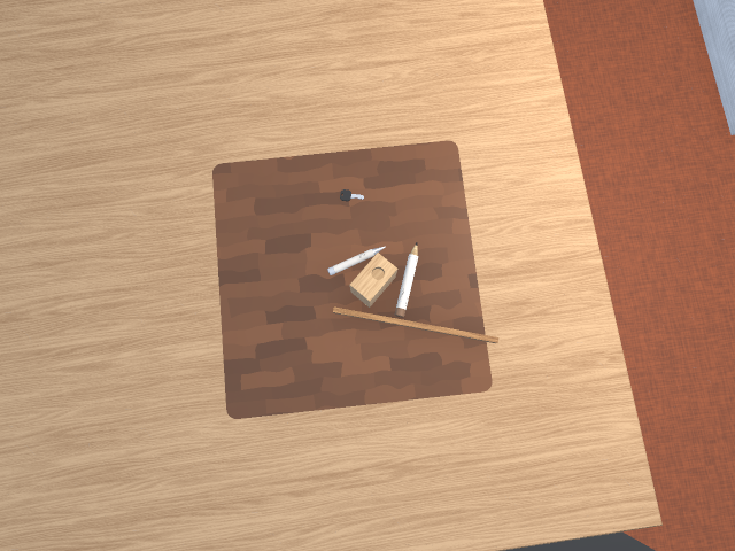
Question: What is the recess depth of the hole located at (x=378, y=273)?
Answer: 1.1cm

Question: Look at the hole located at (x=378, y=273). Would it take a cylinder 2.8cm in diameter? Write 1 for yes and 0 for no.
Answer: 0

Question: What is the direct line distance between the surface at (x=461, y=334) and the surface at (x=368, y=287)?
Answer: 16.5cm

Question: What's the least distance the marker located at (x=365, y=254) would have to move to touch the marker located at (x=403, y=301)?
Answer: 3.9cm

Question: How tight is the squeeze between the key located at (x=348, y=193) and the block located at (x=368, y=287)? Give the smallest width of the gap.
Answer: 10.6cm

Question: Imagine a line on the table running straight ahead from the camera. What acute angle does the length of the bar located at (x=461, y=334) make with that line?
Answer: 79°

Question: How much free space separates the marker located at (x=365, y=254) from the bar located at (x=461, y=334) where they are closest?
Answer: 5.1cm

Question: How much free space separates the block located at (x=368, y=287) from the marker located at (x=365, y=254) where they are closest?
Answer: 0.9cm

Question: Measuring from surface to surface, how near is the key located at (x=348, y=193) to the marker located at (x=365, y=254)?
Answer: 8.5cm

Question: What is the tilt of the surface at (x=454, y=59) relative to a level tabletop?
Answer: 0°

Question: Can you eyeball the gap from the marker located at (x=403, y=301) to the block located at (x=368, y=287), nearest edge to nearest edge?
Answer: 1.2cm

